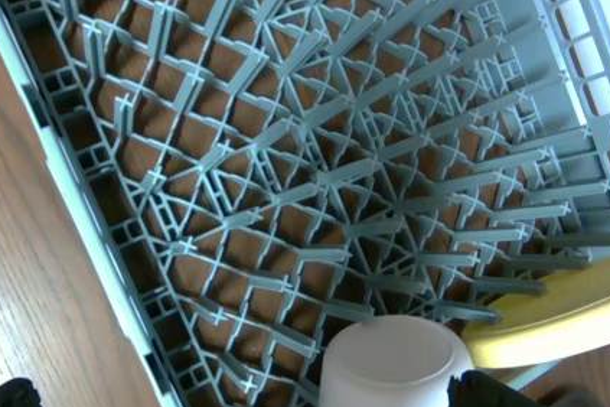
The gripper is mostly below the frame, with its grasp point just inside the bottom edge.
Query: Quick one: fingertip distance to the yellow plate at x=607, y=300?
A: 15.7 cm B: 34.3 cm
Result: B
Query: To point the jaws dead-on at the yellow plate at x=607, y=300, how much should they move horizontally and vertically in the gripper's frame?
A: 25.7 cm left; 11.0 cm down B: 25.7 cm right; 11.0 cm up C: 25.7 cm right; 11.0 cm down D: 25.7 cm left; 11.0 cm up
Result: C
